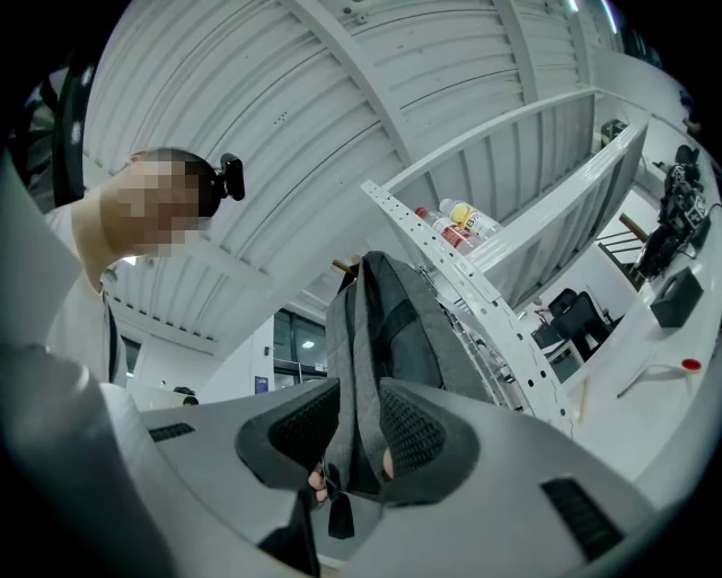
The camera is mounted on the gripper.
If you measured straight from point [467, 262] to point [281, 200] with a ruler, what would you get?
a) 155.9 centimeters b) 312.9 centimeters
a
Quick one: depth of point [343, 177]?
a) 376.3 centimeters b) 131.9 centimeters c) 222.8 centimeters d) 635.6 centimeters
b
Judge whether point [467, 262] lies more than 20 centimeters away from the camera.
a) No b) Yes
b
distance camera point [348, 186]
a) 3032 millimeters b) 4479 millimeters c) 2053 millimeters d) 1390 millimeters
d
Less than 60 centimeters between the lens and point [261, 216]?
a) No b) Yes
a
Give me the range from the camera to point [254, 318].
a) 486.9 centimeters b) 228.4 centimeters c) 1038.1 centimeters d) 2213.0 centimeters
b
